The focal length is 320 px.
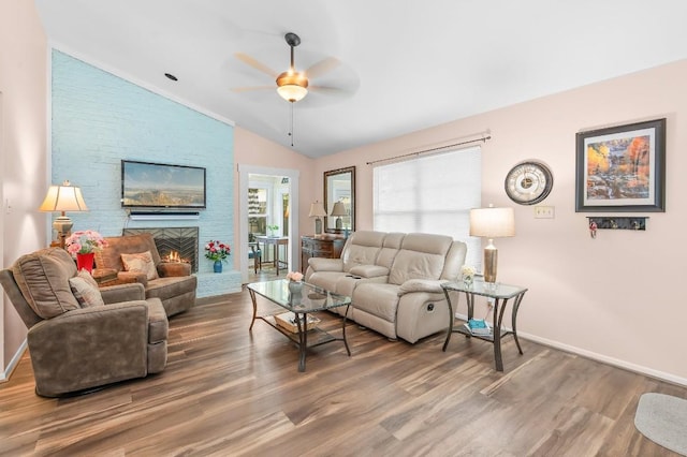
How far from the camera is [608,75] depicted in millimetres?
2715

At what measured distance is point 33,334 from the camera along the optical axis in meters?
2.12

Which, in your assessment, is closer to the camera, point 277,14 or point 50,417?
point 50,417

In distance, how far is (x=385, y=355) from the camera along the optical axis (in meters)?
2.96

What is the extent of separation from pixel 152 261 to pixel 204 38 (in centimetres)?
281

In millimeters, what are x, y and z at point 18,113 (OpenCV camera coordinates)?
(-2916, -1036, 2893)

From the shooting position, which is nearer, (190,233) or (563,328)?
(563,328)

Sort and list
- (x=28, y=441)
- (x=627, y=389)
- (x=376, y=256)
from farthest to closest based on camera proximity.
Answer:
1. (x=376, y=256)
2. (x=627, y=389)
3. (x=28, y=441)

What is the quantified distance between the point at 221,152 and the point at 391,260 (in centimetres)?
342

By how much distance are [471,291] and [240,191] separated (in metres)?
4.27

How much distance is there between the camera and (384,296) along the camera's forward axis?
335 cm

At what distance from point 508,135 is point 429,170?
1108 millimetres

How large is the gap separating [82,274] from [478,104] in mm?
4195

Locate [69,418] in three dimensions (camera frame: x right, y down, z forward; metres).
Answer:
(-1.71, 1.19, 2.01)

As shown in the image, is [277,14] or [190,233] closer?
[277,14]

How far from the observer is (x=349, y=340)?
3.32m

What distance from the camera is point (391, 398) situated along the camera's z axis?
89.0 inches

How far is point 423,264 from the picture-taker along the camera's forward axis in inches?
147

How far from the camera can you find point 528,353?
3020 millimetres

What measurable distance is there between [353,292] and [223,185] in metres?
3.17

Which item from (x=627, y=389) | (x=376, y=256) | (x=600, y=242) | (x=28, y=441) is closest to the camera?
(x=28, y=441)

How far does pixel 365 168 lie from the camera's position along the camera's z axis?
5363 mm

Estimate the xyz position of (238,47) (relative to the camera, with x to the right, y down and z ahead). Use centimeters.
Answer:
(-107, -185, 330)
